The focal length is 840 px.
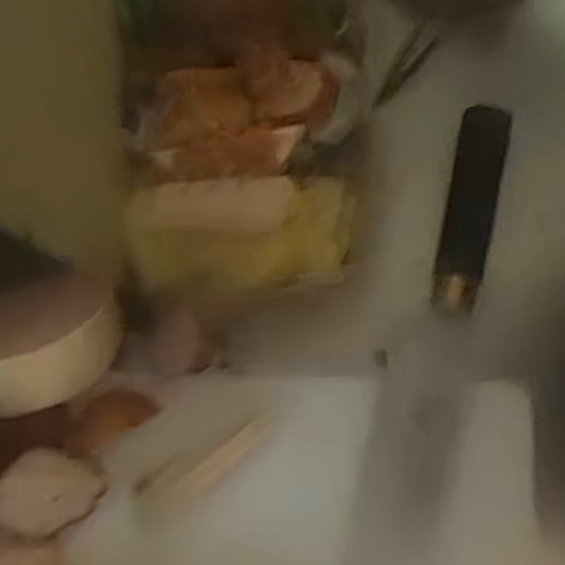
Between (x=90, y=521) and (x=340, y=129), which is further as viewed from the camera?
(x=340, y=129)

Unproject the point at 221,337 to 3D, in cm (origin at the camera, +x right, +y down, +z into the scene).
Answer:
(-3.3, 3.1, 47.4)

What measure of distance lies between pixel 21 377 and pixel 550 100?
423 mm

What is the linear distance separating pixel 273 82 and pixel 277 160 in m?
0.045

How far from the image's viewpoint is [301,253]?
0.470 metres

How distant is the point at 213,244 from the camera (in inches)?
18.33

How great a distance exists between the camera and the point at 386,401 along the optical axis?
456 millimetres

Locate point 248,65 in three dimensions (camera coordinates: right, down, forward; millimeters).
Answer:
(-18, -121, 476)

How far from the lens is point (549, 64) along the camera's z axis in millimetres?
594

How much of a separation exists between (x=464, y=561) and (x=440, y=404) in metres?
0.088

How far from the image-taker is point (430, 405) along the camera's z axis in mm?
453

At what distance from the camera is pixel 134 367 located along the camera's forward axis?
0.474 metres

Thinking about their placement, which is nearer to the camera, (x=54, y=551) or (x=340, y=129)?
(x=54, y=551)

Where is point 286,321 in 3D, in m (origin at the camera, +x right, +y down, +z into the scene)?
(0.003, 0.022, 0.476)

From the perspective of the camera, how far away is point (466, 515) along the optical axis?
0.454 meters

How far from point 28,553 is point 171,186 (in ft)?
0.673

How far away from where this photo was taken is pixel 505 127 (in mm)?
471

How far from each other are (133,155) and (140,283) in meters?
0.090

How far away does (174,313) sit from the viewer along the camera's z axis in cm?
47.2

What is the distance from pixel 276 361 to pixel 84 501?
123 mm
